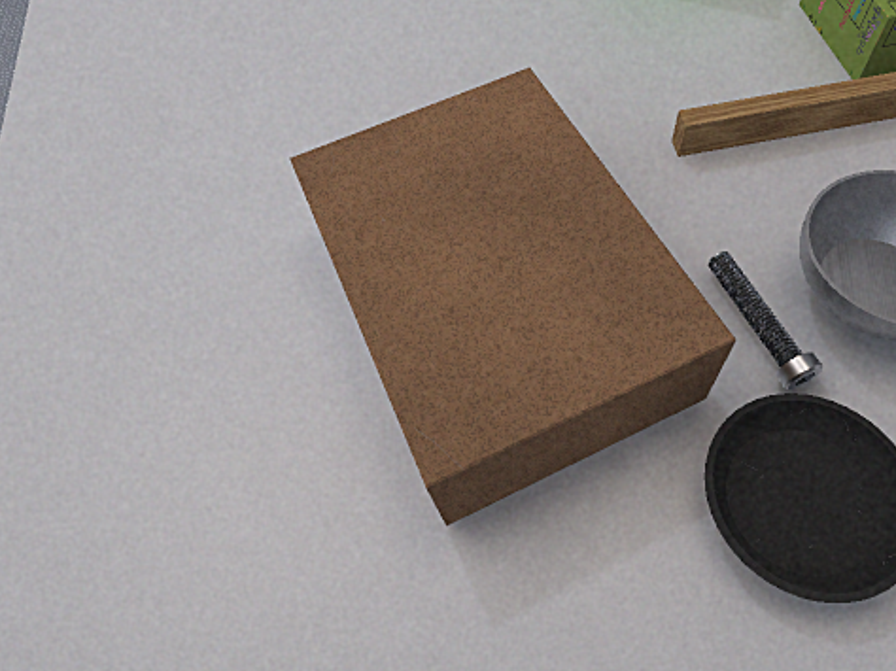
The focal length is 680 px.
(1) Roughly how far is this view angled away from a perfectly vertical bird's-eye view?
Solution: ~29 deg
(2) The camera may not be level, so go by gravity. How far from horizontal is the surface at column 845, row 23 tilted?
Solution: ~90 deg
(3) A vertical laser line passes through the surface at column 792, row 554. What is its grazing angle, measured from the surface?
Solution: ~90 deg
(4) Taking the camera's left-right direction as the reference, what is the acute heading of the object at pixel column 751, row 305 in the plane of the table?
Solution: ~70 deg
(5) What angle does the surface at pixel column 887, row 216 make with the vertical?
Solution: ~35 deg
